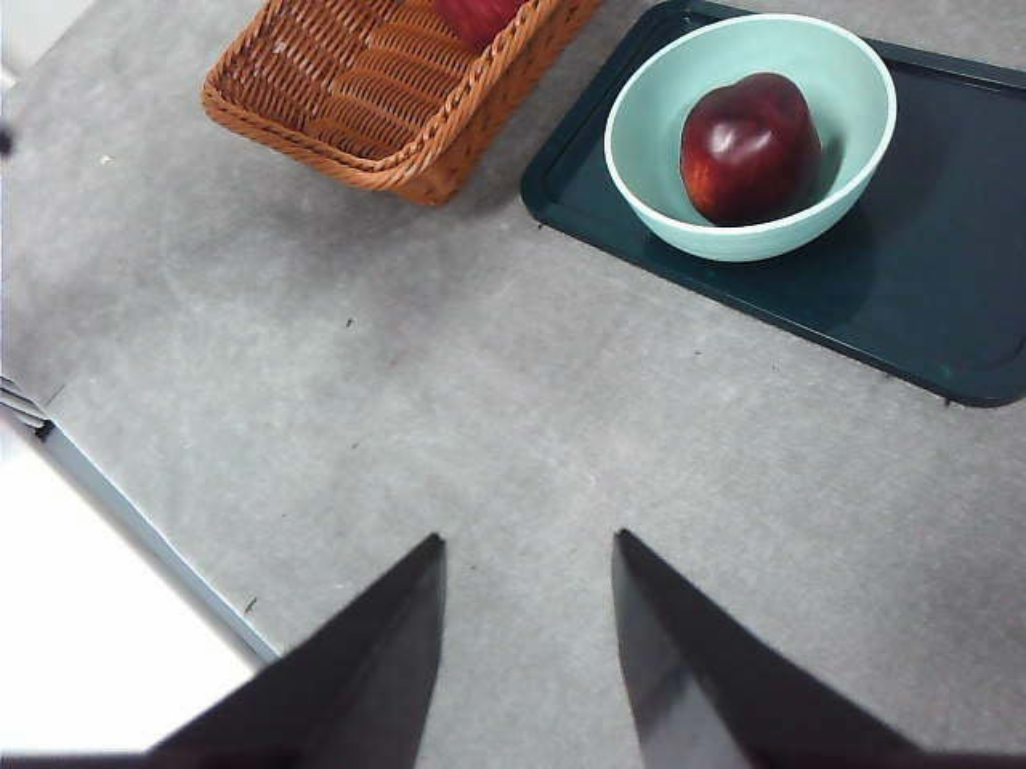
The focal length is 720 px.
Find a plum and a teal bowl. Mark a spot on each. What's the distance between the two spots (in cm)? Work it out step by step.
Plum: at (749, 144), depth ≈ 30.9 cm
Teal bowl: at (642, 178), depth ≈ 34.4 cm
Gap in the image plane ≈ 4.0 cm
Depth gap = 34.4 − 30.9 = 3.5 cm
Distance = √(gap in the image plane² + depth gap²) = √(4.0² + 3.5²) = 5.3 cm
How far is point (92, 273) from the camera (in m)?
0.506
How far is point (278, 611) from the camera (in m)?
0.351
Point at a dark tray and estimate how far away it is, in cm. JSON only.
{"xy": [946, 321], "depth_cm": 30.5}
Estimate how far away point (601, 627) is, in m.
0.300
